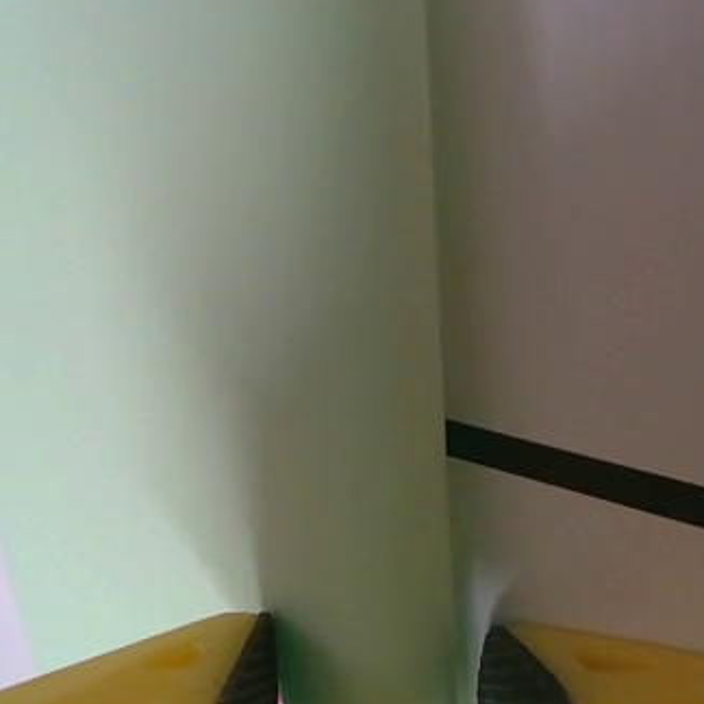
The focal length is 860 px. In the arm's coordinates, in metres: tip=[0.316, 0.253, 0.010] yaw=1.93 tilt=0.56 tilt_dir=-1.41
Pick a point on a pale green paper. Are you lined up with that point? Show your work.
Pale green paper: at (135, 22)
Spot straight below the gripper: (398, 652)
Offset right in the picture ≈ -0.024 m
Offset up in the picture ≈ 0.065 m
Picture right, in the arm's axes = (cos(yaw), sin(yaw)) = (cos(1.93), sin(1.93)) = (-0.352, 0.936)
Picture up, in the arm's axes = (-sin(yaw), cos(yaw)) = (-0.936, -0.352)
Move = offset right * picture right + offset up * picture up = -0.024 * (-0.352, 0.936) + 0.065 * (-0.936, -0.352) = (-0.052, -0.045) m
New position = tip + move = (0.316, 0.253) + (-0.052, -0.045) = (0.264, 0.208) m
Length of the move = sqrt((-0.052)^2 + (-0.045)^2) = 0.069 m
Lined up (within 0.02 m)? 0.069 >= 0.02, so no
